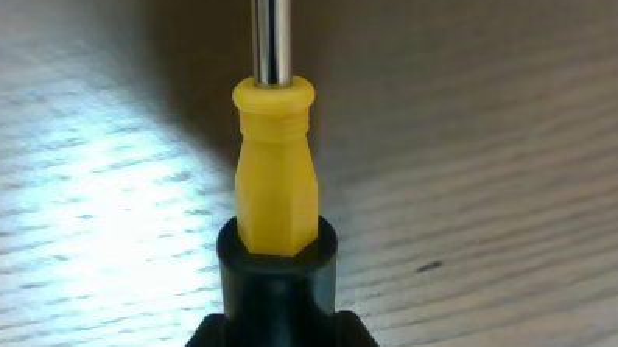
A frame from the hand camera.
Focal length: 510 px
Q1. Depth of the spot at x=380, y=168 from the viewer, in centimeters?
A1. 12.0 cm

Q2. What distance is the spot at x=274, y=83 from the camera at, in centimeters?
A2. 7.4 cm

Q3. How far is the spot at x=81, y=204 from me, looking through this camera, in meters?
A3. 0.112 m

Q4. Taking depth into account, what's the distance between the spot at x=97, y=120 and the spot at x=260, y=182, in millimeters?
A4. 49 mm

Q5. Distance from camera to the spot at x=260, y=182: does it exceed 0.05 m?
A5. yes

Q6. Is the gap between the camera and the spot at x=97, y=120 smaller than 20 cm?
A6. yes

